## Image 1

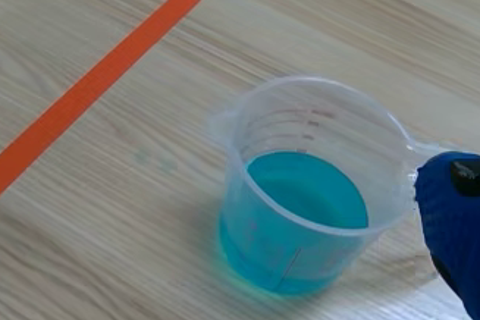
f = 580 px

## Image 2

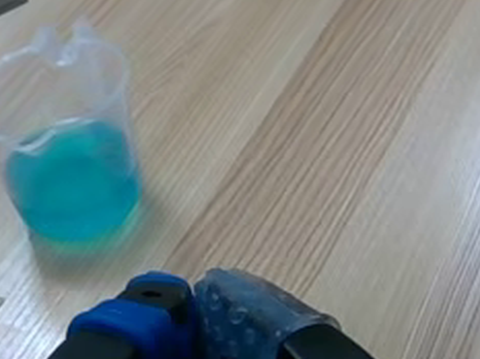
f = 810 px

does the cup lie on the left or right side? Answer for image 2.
left
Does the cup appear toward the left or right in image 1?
right
